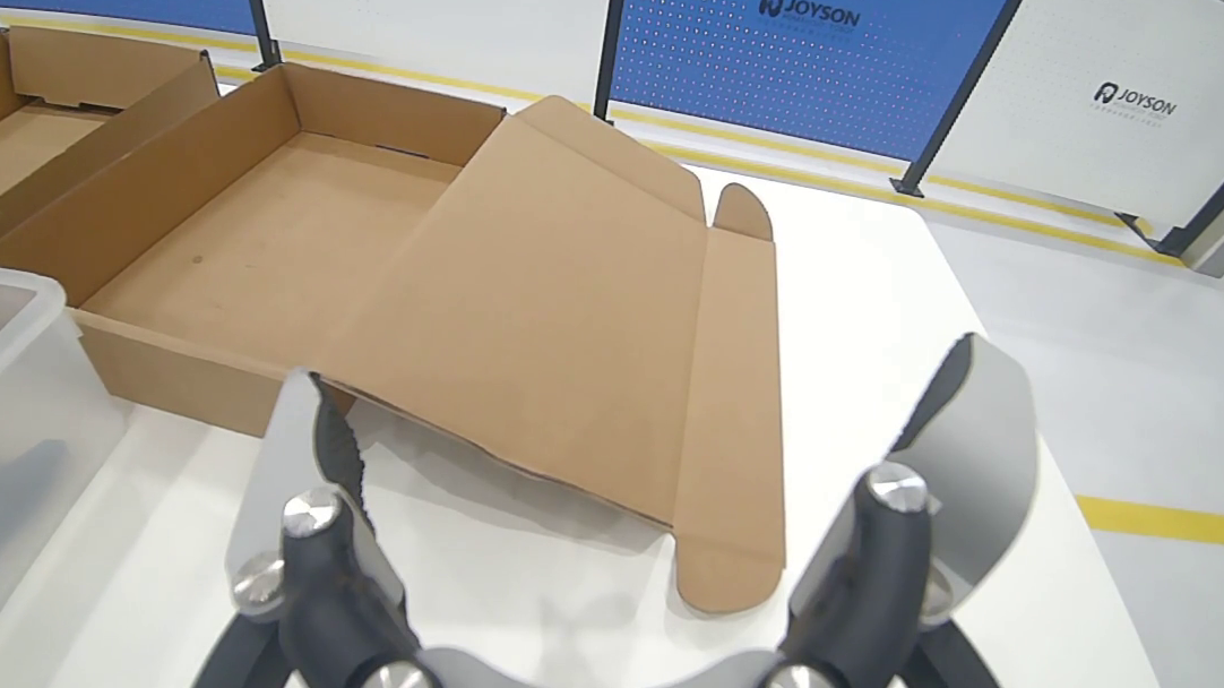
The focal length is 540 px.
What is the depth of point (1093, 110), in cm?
216.8
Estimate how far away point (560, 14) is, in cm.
214.8
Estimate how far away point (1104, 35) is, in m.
1.963
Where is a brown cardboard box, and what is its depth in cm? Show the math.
Position in the image: (527, 284)
Opposite edges: (114, 163), (779, 409)
Size in pixels = sqrt((779 - 114)**2 + (409 - 163)**2) = 709 px
Actual size ~ 48.4 cm
Depth = focal length * actual size / size in pixels = 540 * 48.4 / 709 = 36.9 cm
